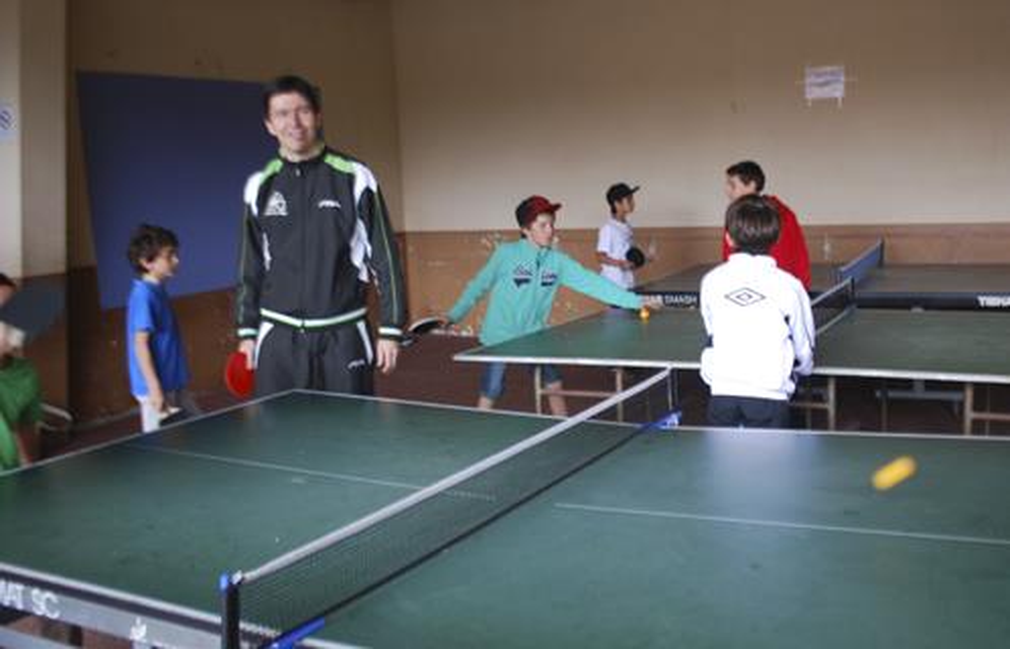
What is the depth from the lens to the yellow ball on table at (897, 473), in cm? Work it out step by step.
Opposite edges: (872, 485), (915, 460)
True size across the view ~ 11.6 cm
Size in pixels = sqrt((915 - 872)**2 + (485 - 460)**2) = 50 px
Focal length ~ 1050 px
Depth = focal length * true size / size in pixels = 1050 * 11.6 / 50 = 243.6 cm
